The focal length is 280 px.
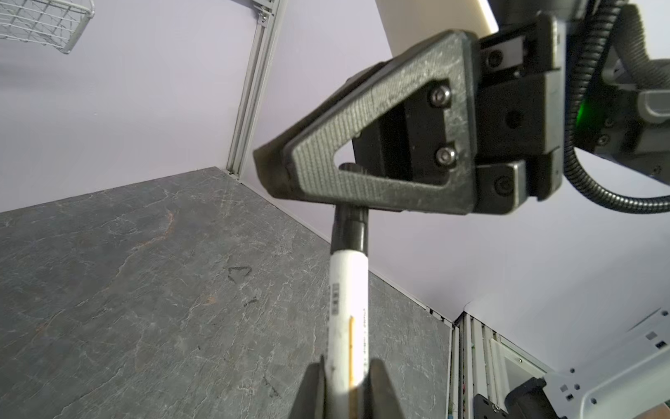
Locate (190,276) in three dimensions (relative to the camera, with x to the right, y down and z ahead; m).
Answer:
(-0.232, 0.101, 0.447)

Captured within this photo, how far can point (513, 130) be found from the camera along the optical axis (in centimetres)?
10.8

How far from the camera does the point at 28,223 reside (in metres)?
0.410

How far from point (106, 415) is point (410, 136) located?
0.379 metres

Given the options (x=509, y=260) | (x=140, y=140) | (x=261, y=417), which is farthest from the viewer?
(x=509, y=260)

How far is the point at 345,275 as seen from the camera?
8.4 cm

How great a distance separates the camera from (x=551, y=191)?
107 millimetres

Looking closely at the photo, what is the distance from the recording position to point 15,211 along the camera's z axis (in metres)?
0.417

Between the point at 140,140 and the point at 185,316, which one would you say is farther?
the point at 140,140

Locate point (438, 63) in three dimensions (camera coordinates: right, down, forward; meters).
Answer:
(0.036, -0.048, 0.099)

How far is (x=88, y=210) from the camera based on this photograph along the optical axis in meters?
0.471

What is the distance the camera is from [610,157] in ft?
0.543

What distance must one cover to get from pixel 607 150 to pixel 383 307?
473 millimetres

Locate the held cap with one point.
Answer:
(349, 229)

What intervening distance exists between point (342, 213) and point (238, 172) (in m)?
0.775

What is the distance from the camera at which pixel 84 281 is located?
375 millimetres

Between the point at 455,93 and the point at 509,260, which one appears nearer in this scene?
the point at 455,93

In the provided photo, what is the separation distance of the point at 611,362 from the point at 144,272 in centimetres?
60.7
